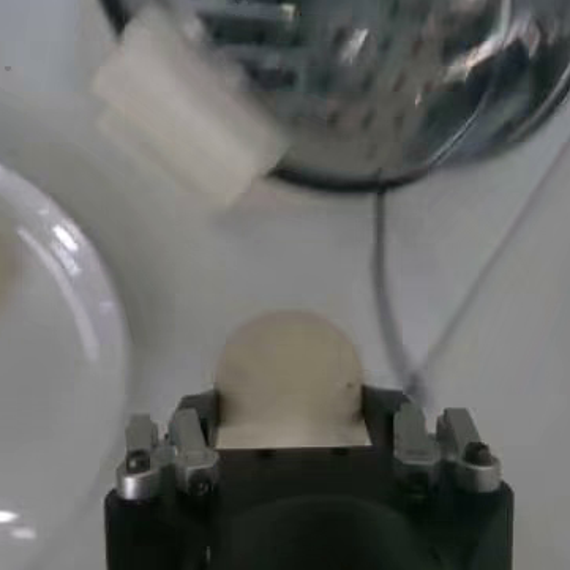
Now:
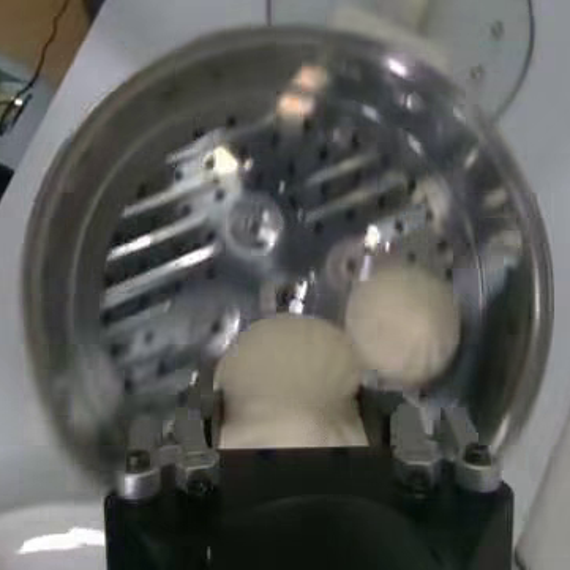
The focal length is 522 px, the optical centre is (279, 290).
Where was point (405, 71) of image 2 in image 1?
out of view
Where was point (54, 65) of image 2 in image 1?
out of view
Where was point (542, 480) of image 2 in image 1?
[444, 324]
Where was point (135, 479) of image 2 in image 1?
on the gripper
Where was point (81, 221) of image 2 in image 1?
out of view
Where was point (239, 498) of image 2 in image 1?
on the gripper
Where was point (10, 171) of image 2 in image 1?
out of view
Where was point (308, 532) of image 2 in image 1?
on the gripper
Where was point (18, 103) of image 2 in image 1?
out of view
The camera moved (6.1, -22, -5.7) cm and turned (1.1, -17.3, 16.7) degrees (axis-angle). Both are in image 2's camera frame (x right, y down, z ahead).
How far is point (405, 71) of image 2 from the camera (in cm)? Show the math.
Same point in image 1: out of view, so can't triangulate
Depth by eye ≈ 30.6 cm
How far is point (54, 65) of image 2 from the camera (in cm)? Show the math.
Same point in image 1: out of view, so can't triangulate
Depth by eye ≈ 105.8 cm
